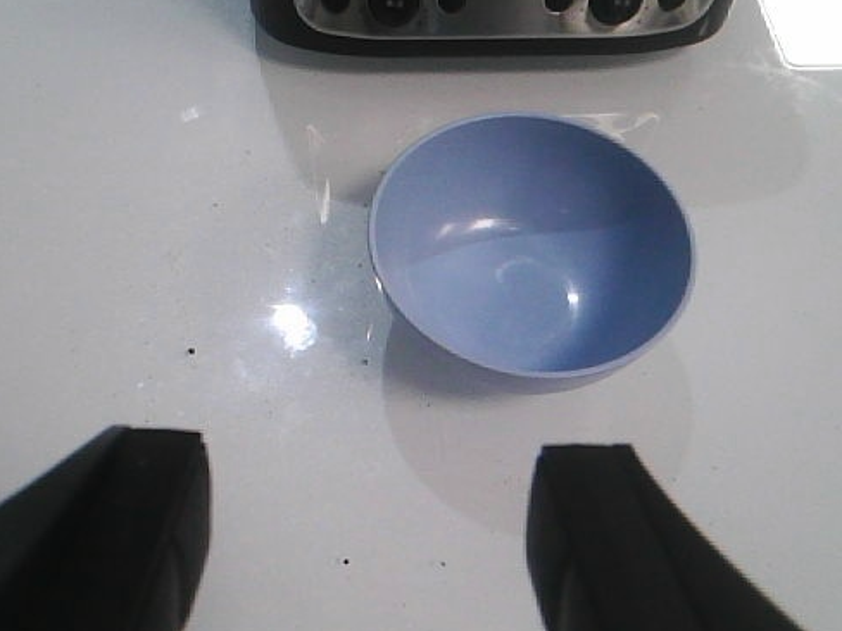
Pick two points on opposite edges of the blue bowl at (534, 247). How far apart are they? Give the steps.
Physical size ≈ 13.3 cm
Edge pixels: (370, 245), (691, 245)
Apparent size = 691 − 370 = 321 px
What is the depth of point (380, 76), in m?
0.473
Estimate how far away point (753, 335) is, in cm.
39.1
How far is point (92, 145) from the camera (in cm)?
44.3
